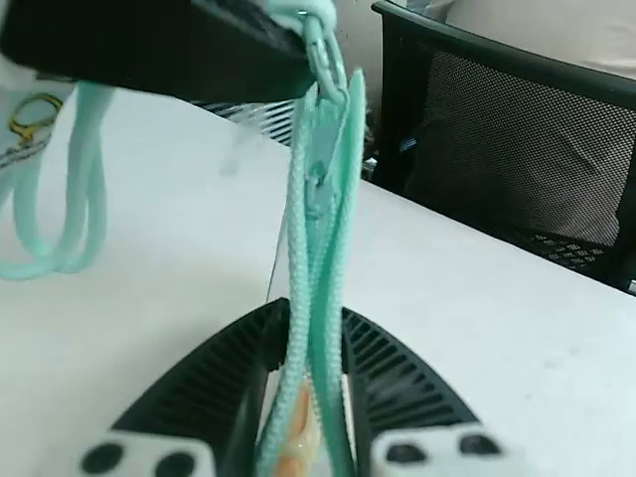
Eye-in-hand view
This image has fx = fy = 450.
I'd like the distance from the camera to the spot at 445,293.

around 42.9 centimetres

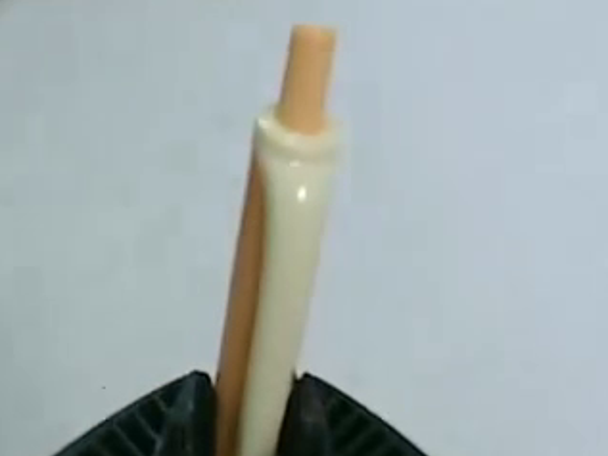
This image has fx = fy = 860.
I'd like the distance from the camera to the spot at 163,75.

around 40.5 centimetres

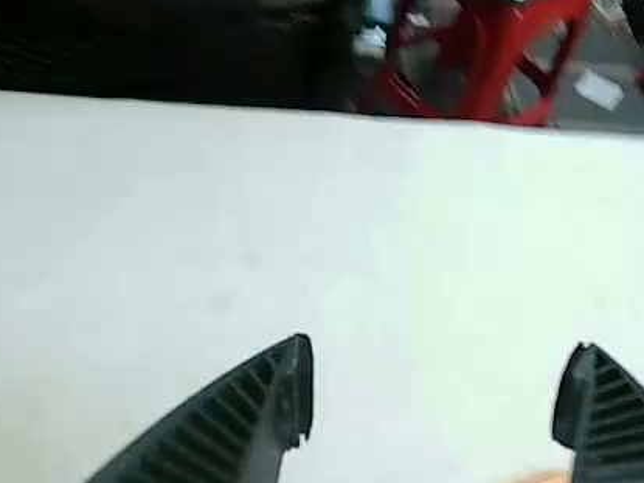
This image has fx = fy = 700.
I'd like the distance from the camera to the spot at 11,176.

around 41.7 centimetres

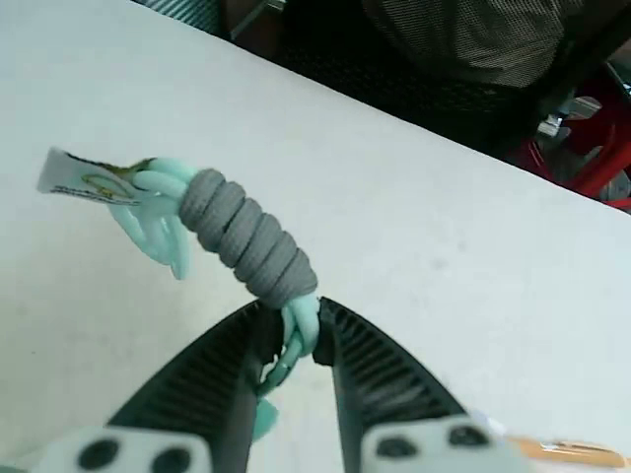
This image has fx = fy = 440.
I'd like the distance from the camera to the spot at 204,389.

around 9.2 centimetres

